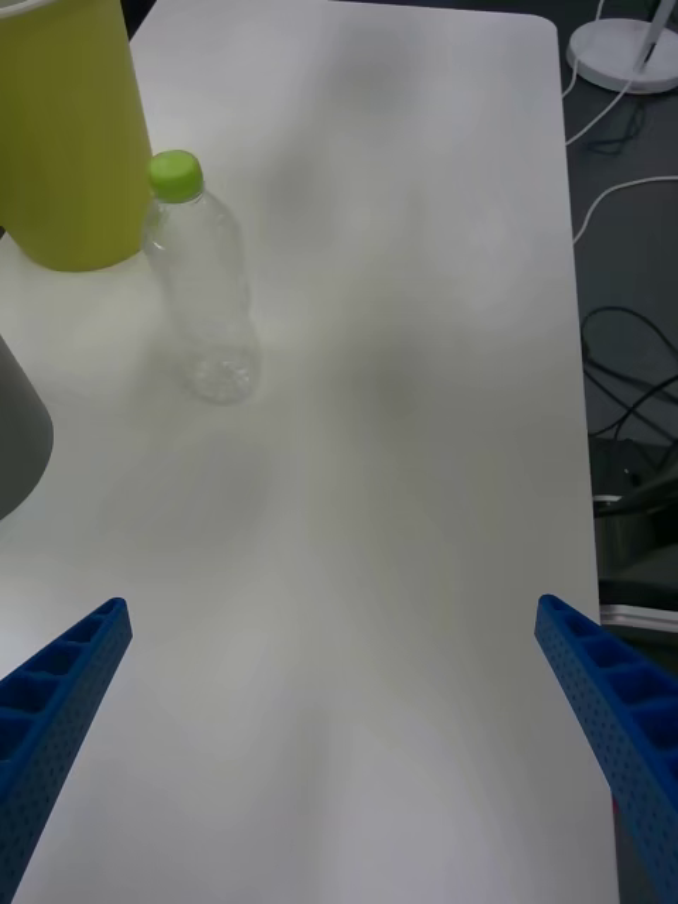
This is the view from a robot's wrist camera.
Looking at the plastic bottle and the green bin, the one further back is the green bin.
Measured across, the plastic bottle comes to 6.0 cm.
